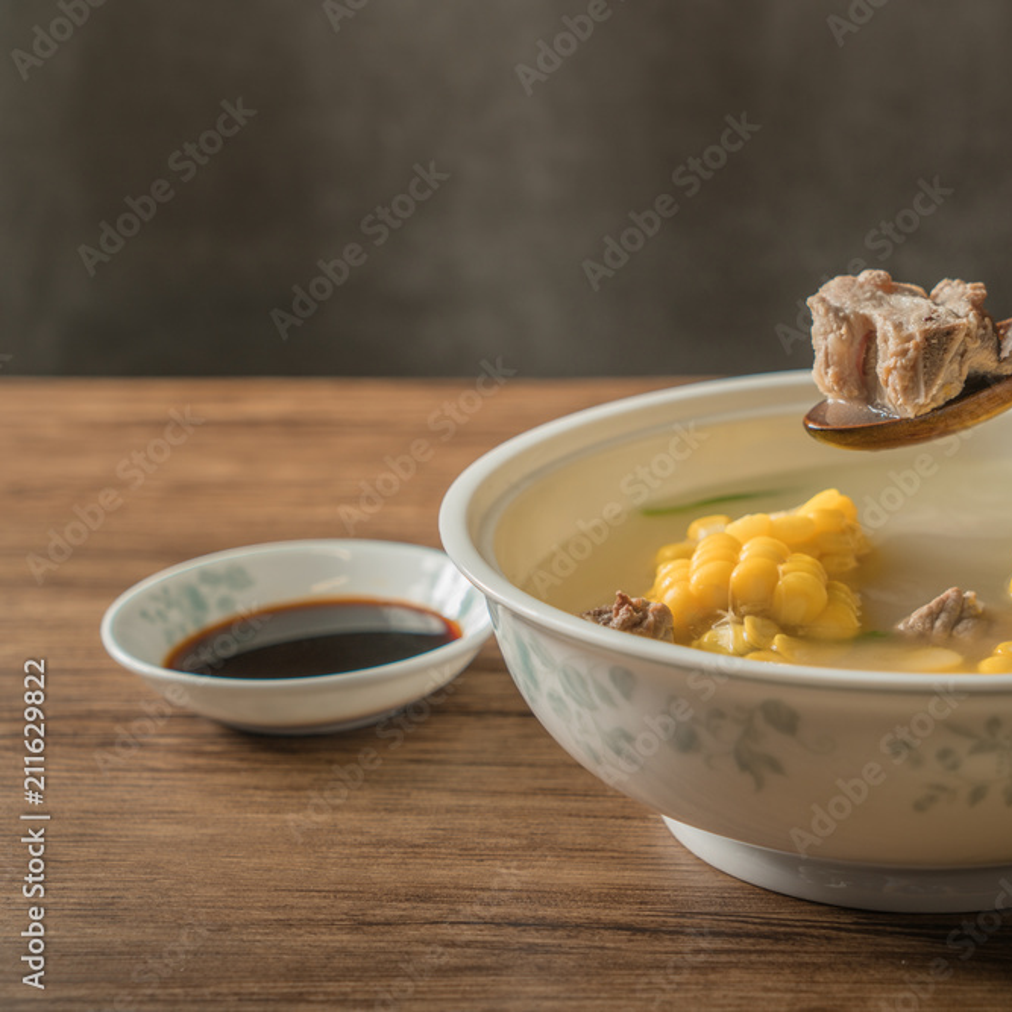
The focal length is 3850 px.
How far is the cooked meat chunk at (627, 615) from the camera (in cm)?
84.3
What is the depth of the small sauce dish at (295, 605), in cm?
90.6
